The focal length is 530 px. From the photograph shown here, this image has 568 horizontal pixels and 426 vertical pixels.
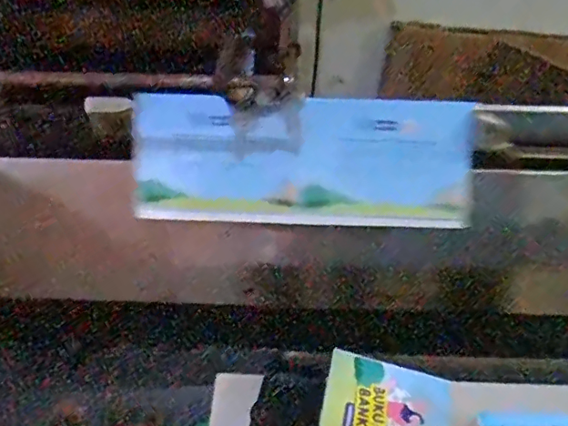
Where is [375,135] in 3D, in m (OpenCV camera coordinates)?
(0.085, -0.072, 0.493)

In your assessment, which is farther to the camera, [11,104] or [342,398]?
[11,104]

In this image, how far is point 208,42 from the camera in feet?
1.614

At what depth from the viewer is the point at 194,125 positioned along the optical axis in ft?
1.622

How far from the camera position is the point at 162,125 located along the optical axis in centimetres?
49.6

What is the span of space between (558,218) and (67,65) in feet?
1.584

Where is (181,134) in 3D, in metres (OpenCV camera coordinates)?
(-0.095, -0.073, 0.496)

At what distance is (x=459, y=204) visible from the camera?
19.71 inches

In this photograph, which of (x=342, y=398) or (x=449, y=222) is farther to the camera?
(x=449, y=222)

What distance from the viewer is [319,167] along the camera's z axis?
1.642 feet

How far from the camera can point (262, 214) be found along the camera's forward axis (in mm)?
514

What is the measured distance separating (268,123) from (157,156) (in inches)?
4.27

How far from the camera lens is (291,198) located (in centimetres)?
50.7

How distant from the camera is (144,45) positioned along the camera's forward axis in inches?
19.62

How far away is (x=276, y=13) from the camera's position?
0.471 m

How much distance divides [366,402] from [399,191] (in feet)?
0.631

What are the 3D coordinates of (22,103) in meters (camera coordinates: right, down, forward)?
(-0.248, -0.104, 0.503)

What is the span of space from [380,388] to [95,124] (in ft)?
1.179

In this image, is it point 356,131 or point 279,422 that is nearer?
point 279,422

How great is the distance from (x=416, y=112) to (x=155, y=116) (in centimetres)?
24.2

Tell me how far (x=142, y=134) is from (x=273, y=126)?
0.123 meters
